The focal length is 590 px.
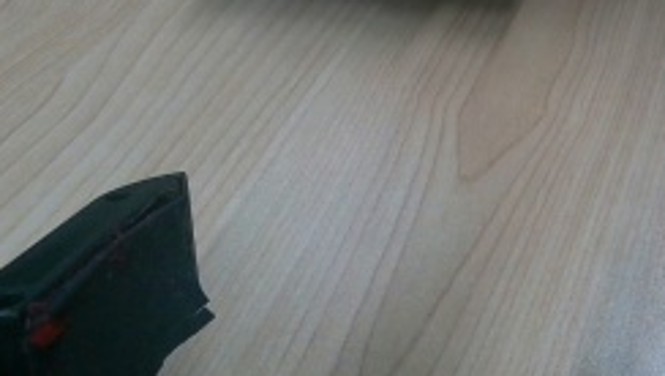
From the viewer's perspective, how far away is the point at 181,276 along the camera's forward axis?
88 millimetres

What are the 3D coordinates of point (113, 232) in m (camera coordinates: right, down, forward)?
(-0.027, 0.006, 0.077)

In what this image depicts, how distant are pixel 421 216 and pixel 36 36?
147 mm

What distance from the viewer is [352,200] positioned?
0.489ft

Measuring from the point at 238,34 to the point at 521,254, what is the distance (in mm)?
116

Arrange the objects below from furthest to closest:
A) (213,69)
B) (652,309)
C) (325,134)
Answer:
1. (213,69)
2. (325,134)
3. (652,309)

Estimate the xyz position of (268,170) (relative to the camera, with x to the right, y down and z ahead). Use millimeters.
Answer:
(-16, -5, 159)

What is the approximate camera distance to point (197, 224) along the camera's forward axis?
0.497 ft

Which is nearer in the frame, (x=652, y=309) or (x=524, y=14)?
(x=652, y=309)

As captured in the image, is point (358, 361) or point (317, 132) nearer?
point (358, 361)

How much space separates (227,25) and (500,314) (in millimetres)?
130

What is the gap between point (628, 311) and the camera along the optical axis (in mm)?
120

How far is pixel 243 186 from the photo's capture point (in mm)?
157

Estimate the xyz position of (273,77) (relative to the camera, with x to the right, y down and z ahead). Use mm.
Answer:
(-17, -33, 180)

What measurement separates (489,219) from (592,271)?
0.027 metres

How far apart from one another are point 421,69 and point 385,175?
0.041 m

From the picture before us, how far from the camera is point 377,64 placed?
177 millimetres

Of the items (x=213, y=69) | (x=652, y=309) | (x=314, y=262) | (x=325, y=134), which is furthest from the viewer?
(x=213, y=69)

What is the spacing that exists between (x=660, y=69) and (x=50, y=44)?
19.2cm

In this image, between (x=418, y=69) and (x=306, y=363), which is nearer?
(x=306, y=363)

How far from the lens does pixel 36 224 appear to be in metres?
0.159

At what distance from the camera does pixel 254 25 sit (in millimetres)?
196

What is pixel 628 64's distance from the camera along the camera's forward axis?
16.3cm
